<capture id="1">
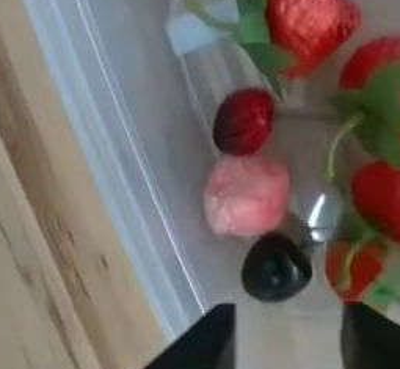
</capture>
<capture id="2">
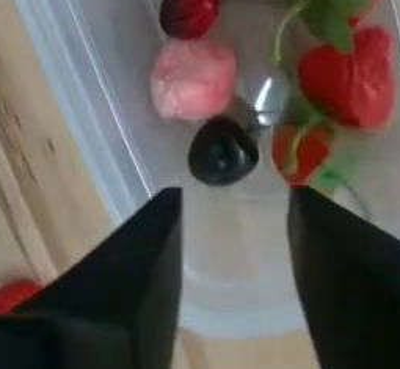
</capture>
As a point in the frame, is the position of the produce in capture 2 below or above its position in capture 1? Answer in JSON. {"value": "above"}
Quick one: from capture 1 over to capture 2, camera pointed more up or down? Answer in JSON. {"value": "down"}
